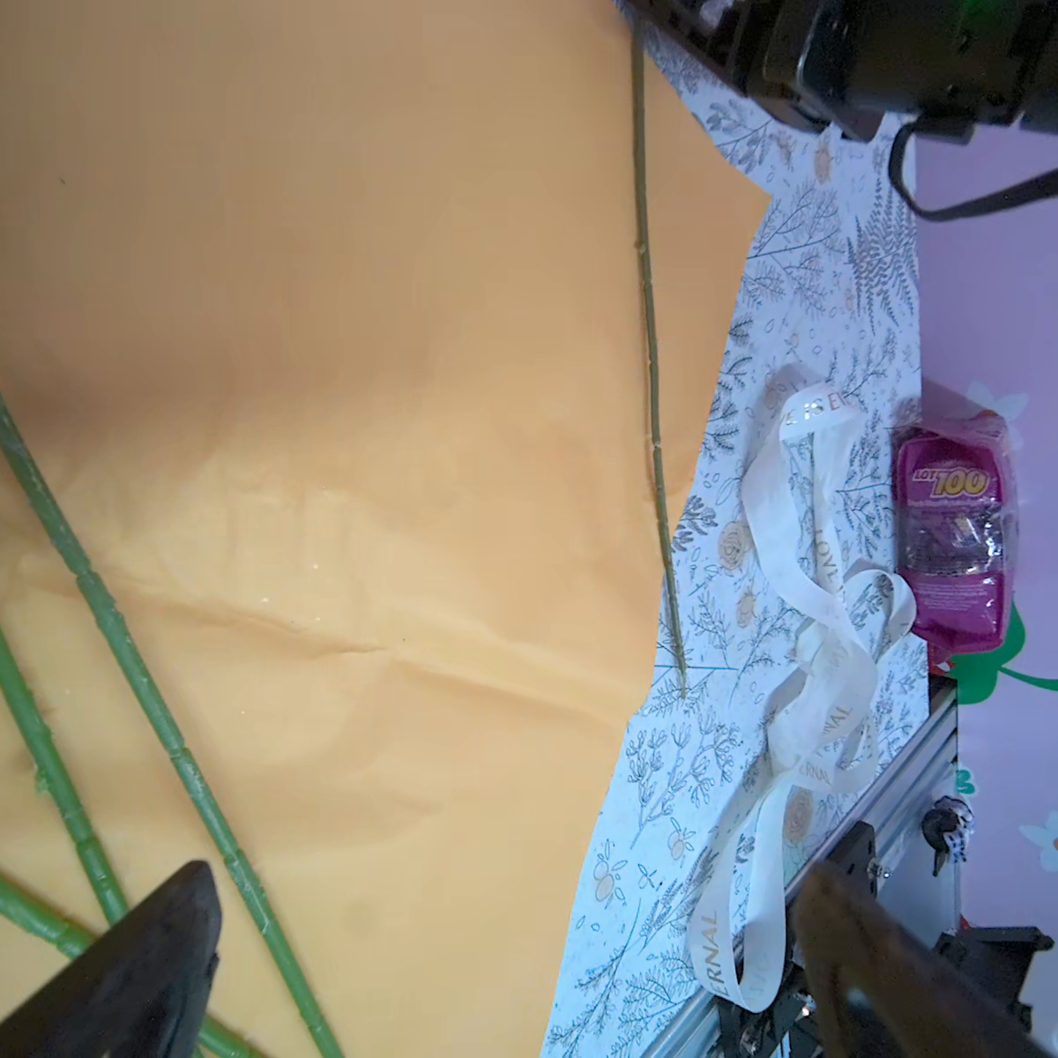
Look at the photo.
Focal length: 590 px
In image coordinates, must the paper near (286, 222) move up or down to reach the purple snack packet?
Down
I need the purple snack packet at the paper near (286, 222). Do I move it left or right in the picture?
Left
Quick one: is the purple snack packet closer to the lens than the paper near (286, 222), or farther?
Farther
